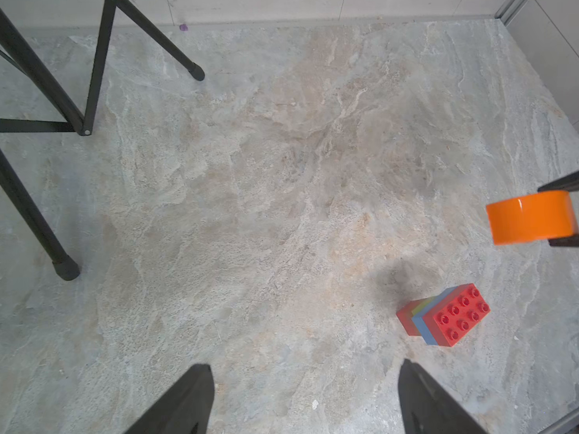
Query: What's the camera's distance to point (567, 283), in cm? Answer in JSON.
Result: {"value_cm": 38.4}
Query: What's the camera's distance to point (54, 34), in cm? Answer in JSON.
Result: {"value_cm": 42.1}
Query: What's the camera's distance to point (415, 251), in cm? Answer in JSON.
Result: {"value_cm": 36.9}
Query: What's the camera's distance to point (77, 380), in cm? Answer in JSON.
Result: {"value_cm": 27.5}
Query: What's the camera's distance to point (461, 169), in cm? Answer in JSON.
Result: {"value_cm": 43.3}
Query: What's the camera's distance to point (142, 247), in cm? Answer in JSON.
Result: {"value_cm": 32.8}
